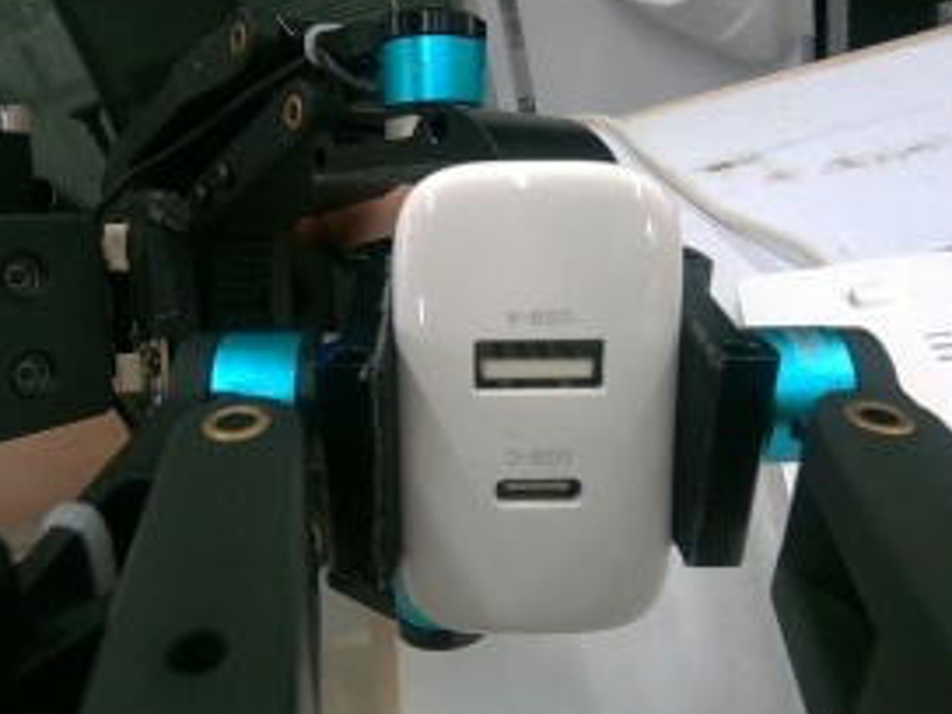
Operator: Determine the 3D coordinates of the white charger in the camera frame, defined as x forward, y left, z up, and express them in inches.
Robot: [3.7, -0.4, 0.5]
